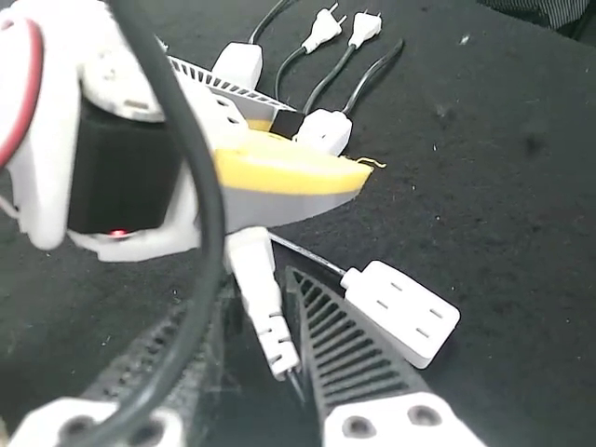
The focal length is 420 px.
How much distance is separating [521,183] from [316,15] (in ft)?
0.79

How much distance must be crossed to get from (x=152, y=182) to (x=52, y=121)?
0.076 ft

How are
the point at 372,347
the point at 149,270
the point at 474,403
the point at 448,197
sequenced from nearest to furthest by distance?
the point at 372,347 → the point at 474,403 → the point at 149,270 → the point at 448,197

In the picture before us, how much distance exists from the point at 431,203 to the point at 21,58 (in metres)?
0.22

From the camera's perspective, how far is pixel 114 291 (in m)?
0.23

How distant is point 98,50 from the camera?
0.298 feet

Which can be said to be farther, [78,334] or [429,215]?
[429,215]

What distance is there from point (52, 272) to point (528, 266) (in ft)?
0.86

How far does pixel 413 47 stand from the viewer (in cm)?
35.7

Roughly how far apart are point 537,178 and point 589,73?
137 millimetres

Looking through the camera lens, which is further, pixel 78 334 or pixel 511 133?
pixel 511 133

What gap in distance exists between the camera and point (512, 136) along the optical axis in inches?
11.46

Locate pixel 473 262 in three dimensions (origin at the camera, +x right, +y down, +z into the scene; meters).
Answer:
(0.099, 0.025, 0.233)

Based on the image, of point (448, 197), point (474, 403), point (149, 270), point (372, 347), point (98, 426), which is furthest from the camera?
point (448, 197)

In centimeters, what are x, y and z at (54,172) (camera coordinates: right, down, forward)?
(-4.8, -0.9, 8.6)

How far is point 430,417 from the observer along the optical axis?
0.08 meters

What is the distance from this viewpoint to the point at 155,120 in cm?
9.0

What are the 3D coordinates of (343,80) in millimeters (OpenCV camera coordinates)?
(39, -106, 329)

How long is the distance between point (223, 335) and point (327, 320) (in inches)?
1.01

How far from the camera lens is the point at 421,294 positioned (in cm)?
20.2

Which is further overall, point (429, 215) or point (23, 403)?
point (429, 215)

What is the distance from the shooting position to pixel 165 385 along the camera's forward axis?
0.259 ft

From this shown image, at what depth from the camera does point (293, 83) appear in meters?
0.33
